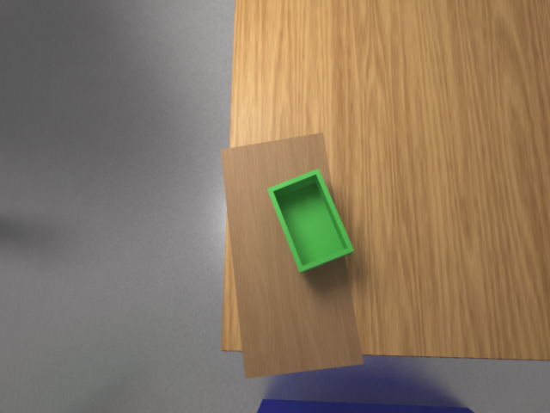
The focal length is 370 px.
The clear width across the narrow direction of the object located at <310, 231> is 8.4 centimeters.
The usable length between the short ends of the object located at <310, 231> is 14.3 centimeters.
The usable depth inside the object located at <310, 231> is 5.5 centimeters.
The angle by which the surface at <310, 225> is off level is 0 deg.
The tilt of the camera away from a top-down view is 13 deg.
